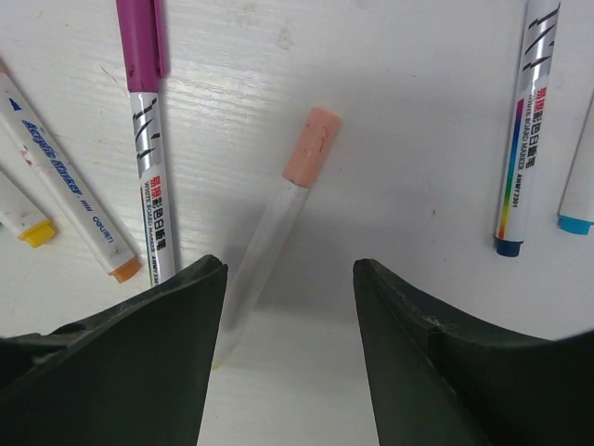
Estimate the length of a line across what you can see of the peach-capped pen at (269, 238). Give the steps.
True span ≈ 1.3 cm
Edge pixels: (255, 232), (282, 244)
Apparent span = √((282 - 255)² + (244 - 232)²) = 30 px
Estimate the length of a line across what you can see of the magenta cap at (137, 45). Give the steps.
True span ≈ 1.4 cm
Edge pixels: (122, 48), (163, 42)
Apparent span = √((163 - 122)² + (48 - 42)²) = 41 px
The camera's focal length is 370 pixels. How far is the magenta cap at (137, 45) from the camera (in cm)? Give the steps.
Distance from the camera = focal length × true span / apparent span = 370 × 1.4 / 41 = 12.6 cm
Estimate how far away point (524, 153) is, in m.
0.145
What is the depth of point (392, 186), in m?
0.153
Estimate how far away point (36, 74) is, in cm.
14.0
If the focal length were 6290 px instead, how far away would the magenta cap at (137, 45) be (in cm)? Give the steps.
Distance from the camera = focal length × true span / apparent span = 6290 × 1.4 / 41 = 214.8 cm
